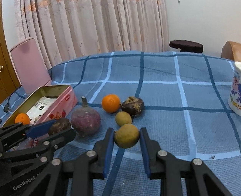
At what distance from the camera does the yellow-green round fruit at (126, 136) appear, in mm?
106 mm.

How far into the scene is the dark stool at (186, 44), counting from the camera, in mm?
1562 mm.

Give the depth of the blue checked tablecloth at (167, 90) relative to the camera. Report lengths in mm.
262 mm.

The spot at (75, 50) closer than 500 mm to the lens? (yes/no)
No.

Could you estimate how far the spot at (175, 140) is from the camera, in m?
0.151 m.

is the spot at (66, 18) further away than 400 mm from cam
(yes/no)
Yes.

